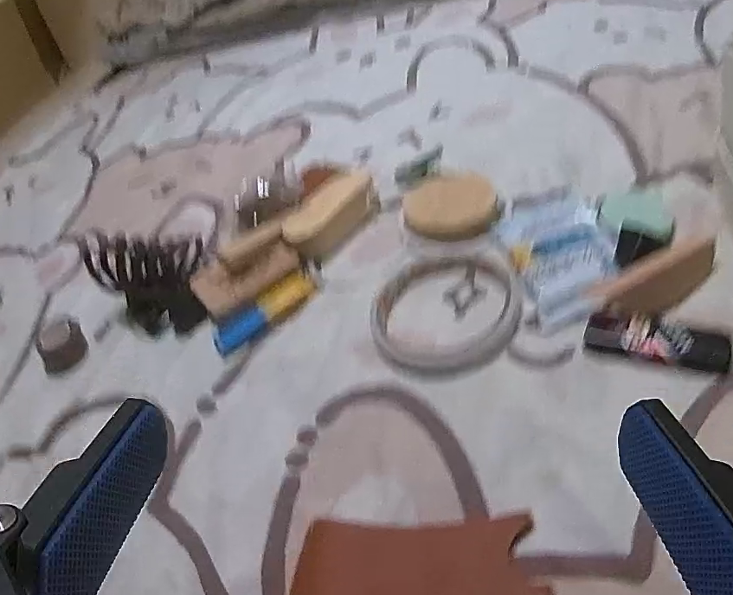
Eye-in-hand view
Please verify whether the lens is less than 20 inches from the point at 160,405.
Yes.
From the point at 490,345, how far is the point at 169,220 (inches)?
14.0 inches.
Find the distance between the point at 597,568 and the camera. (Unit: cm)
18.6 centimetres.
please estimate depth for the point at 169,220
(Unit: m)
0.503 metres.
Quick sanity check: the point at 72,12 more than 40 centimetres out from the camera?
Yes.
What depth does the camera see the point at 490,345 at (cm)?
28.5 centimetres.
